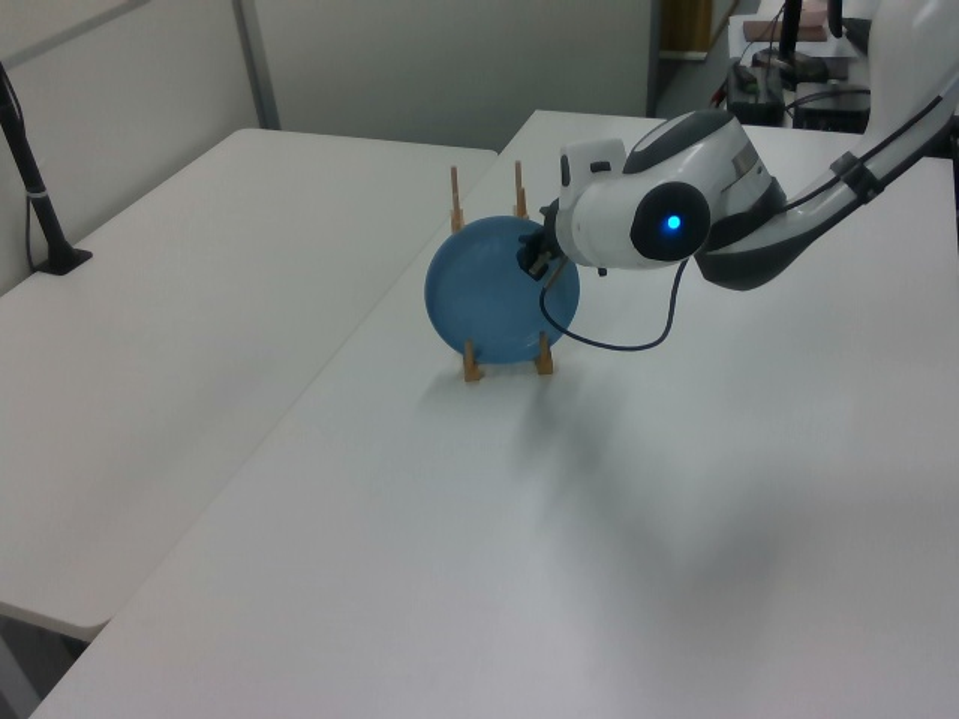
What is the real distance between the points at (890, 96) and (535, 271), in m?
0.397
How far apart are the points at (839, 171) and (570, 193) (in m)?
0.252
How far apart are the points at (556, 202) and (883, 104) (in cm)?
32.9
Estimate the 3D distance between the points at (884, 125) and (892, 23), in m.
0.087
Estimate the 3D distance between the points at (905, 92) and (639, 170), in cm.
23.5
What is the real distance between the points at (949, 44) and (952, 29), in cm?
1.2
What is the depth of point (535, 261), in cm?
102.9
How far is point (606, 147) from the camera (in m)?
0.922
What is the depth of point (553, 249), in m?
0.995
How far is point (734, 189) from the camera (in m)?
0.833
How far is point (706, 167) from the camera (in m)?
0.808
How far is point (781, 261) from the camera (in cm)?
85.3
